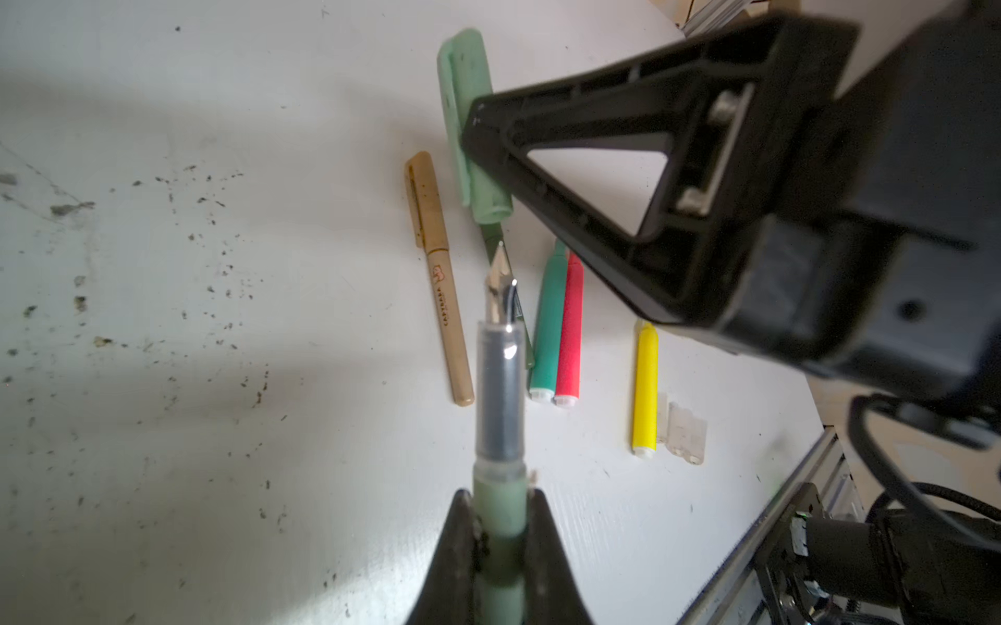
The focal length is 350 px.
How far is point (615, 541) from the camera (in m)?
0.224
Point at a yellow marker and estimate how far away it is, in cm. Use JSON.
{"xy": [644, 409], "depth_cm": 26.2}
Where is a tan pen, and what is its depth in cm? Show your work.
Location: (418, 172)
Endpoints: (415, 155), (463, 405)
Size in the image = sqrt((463 - 415)**2 + (405 - 155)**2) = 255 px
True size ~ 13.3 cm
Distance = focal length * true size / size in the image = 350 * 13.3 / 255 = 18.3 cm
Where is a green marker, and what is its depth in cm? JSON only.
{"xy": [554, 278], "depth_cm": 24.3}
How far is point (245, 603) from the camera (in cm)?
11.9
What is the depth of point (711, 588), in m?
0.273
